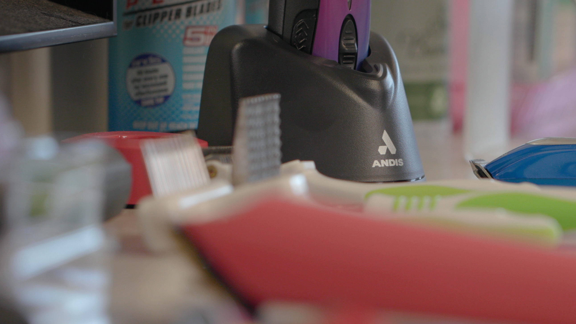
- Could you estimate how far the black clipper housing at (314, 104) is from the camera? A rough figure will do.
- 588 mm
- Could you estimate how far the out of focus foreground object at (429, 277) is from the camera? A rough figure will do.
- 368 mm
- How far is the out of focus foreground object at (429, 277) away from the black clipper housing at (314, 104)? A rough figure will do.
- 239 mm
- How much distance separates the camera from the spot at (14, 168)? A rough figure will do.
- 442 mm
